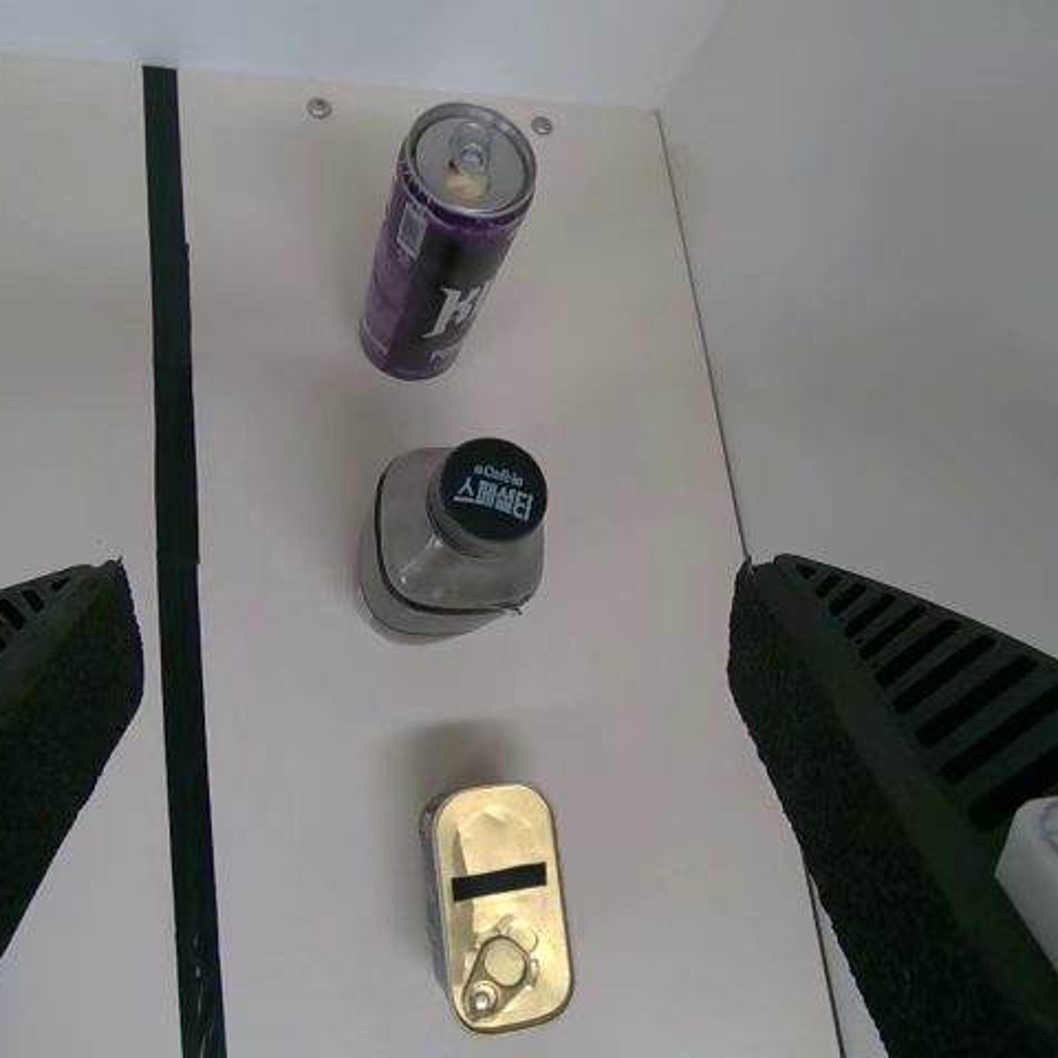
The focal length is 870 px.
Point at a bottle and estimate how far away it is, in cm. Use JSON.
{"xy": [455, 538], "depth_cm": 29.9}
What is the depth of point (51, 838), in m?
0.090
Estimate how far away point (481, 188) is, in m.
0.348
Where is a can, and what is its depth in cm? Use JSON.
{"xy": [463, 186], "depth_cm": 34.6}
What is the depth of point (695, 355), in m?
0.535
